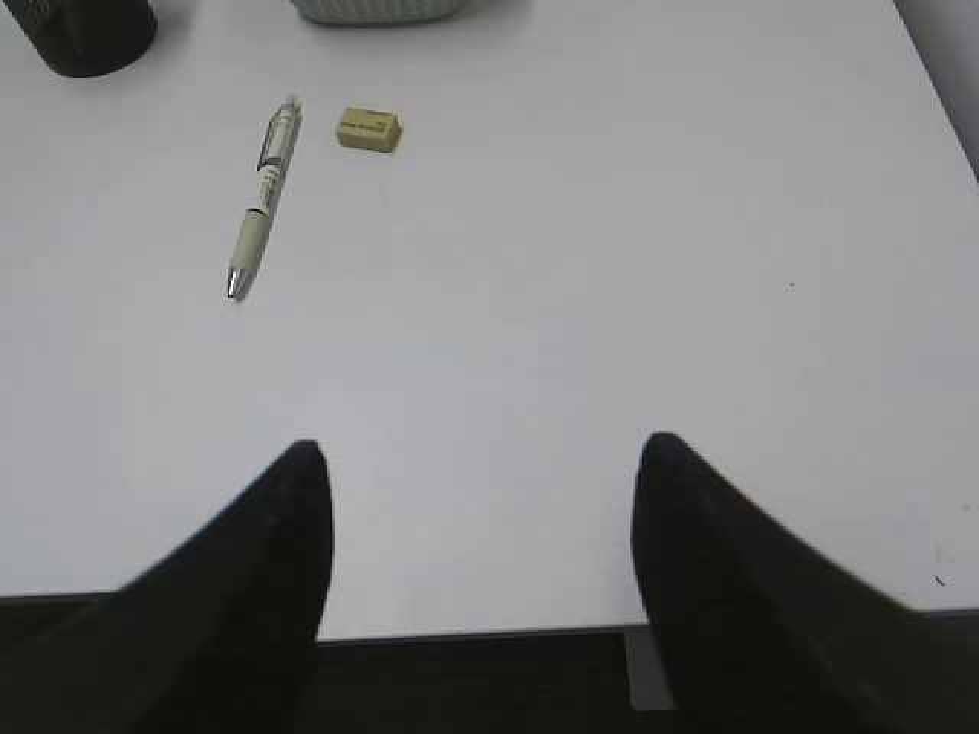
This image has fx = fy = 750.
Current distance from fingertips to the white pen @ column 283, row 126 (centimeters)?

My estimate: 37.6 centimeters.

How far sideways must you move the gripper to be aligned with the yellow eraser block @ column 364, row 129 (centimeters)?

Estimate: 6.2 centimeters to the left.

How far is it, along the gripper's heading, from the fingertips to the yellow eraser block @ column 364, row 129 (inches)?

Around 13.6 inches forward.

